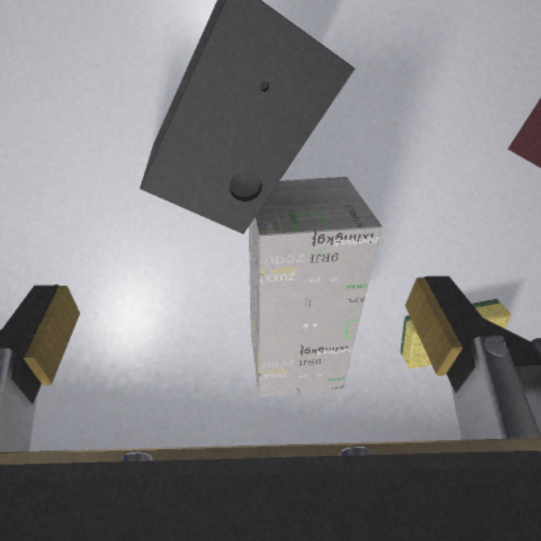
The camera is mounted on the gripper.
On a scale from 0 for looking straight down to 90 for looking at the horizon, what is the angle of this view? ~40°
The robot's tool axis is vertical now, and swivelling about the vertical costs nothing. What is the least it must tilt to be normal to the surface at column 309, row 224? ~89°
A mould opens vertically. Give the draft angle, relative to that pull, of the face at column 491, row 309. ~0°
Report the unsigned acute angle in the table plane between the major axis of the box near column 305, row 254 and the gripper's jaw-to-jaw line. ~89°
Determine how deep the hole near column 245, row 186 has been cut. ~7 mm
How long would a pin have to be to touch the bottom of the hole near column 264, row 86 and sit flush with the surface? ~6 mm
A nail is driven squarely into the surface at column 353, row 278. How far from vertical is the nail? ~0°
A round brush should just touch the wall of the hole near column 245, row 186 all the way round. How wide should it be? ~20 mm
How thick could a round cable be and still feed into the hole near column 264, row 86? ~5 mm
